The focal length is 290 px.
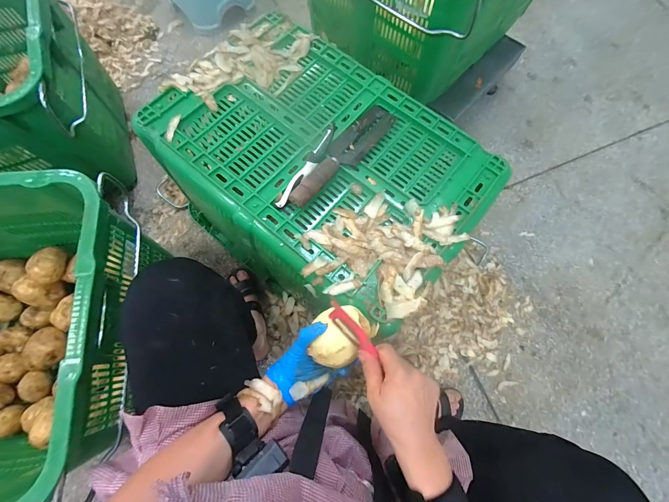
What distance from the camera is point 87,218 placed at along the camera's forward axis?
436 mm

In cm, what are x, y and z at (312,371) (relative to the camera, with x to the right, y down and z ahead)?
(-3.1, 17.2, 40.9)

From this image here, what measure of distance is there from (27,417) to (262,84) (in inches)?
32.77

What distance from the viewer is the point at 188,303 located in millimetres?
327

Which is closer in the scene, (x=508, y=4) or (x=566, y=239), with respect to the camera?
(x=508, y=4)

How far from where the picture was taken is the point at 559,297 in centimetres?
80.7

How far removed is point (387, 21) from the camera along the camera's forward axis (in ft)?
1.904

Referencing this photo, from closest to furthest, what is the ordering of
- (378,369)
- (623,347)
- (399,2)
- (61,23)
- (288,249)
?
1. (378,369)
2. (288,249)
3. (399,2)
4. (61,23)
5. (623,347)

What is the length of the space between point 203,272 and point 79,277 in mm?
205

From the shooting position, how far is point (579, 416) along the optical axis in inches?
27.69

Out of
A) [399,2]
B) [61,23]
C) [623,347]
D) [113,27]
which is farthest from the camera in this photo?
[113,27]

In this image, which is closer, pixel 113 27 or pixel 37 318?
pixel 37 318

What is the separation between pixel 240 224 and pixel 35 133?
1.733 ft

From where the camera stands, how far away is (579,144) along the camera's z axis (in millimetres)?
914

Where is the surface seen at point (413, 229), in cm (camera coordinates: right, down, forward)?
(12.5, -3.5, 45.7)

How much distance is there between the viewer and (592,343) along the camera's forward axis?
76.1cm

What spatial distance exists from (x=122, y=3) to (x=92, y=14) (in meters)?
0.102

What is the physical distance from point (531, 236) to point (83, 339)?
3.361 feet

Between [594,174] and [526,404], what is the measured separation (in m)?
0.712

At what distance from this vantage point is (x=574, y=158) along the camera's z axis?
2.935 feet

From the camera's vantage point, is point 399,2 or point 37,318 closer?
point 399,2

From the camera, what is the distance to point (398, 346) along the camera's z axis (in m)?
0.711

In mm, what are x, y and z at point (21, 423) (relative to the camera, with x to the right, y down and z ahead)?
(-649, 357, 596)
